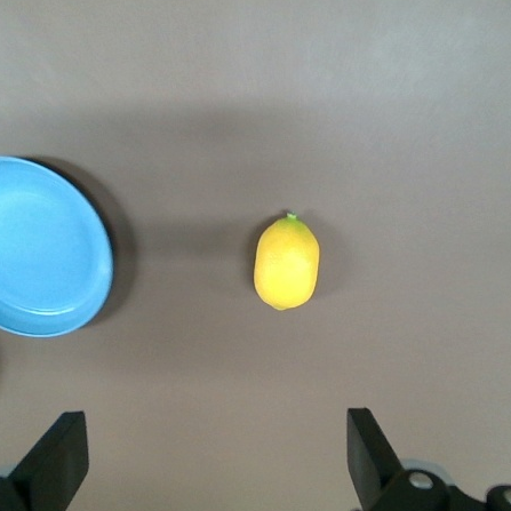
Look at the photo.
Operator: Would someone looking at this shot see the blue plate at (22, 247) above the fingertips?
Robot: Yes.
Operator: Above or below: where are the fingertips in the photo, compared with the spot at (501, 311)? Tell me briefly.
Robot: The fingertips appear below the spot at (501, 311) in the photo.
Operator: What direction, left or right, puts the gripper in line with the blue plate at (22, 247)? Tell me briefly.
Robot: It's left for the blue plate at (22, 247).
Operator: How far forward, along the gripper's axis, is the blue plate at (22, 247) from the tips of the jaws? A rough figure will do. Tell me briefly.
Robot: The blue plate at (22, 247): 32 cm.
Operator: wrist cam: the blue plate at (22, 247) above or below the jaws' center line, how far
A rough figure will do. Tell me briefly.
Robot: The blue plate at (22, 247) is 3 cm up.
